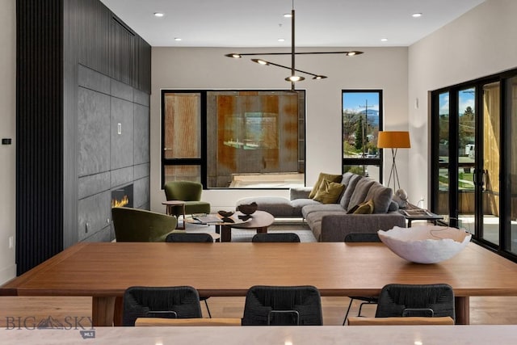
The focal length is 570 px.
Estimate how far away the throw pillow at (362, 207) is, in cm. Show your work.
Endpoints: (353, 212), (373, 212)
Real span: about 21.2 cm
Apparent span = 373 - 353 = 20 px
Distance = focal length * real span / apparent span = 570 * 21.2 / 20 = 604.2 cm
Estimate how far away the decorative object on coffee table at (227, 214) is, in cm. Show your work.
Endpoints: (217, 212), (234, 213)
Real span: about 20.0 cm
Apparent span = sqrt((234 - 217)^2 + (213 - 212)^2) = 17 px
Distance = focal length * real span / apparent span = 570 * 20.0 / 17 = 670.6 cm
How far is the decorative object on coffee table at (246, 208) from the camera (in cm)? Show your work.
Endpoints: (236, 209), (257, 205)
Real span: about 26.3 cm
Apparent span = sqrt((257 - 236)^2 + (209 - 205)^2) = 21 px
Distance = focal length * real span / apparent span = 570 * 26.3 / 21 = 713.9 cm
